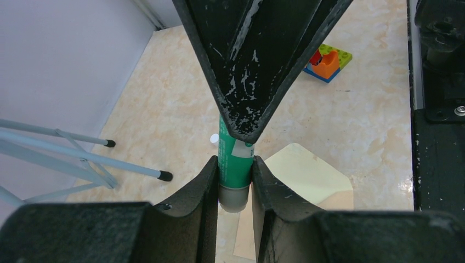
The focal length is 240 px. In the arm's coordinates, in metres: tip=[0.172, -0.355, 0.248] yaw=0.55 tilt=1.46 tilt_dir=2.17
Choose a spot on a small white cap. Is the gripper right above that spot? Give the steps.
Small white cap: at (233, 198)
Spot straight below the gripper: (310, 228)
Gap right in the image ≈ 0.003 m
Gap up in the image ≈ -0.026 m, after correcting for the viewing angle (in raw pixels, the point is above the landing spot)
Image right, in the arm's axes = (cos(yaw), sin(yaw)) = (cos(0.55), sin(0.55)) = (0.853, 0.523)
Image up, in the arm's axes = (-sin(yaw), cos(yaw)) = (-0.523, 0.853)
Move = gap right * image right + gap up * image up = 0.003 * (0.853, 0.523) + (-0.026) * (-0.523, 0.853) = (0.016, -0.021) m
Target = tip + move = (0.172, -0.355) + (0.016, -0.021) = (0.188, -0.376) m
Length of the move = sqrt(0.016^2 + (-0.021)^2) = 0.026 m
Lined up (within 0.02 m)? 0.026 >= 0.02, so no
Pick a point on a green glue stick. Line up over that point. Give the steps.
Green glue stick: at (234, 150)
Spot straight below the gripper: (310, 228)
Gap right in the image ≈ 0.014 m, after correcting for the viewing angle (in raw pixels, the point is left of the landing spot)
Gap up in the image ≈ -0.009 m, after correcting for the viewing angle (in raw pixels, the point is above the landing spot)
Image right, in the arm's axes = (cos(yaw), sin(yaw)) = (cos(0.55), sin(0.55)) = (0.853, 0.523)
Image up, in the arm's axes = (-sin(yaw), cos(yaw)) = (-0.523, 0.853)
Move = gap right * image right + gap up * image up = 0.014 * (0.853, 0.523) + (-0.009) * (-0.523, 0.853) = (0.017, 0.000) m
Target = tip + move = (0.172, -0.355) + (0.017, 0.000) = (0.189, -0.355) m
Length of the move = sqrt(0.017^2 + 0.000^2) = 0.017 m
Already lined up (within 0.02 m)? 0.017 < 0.02, so yes
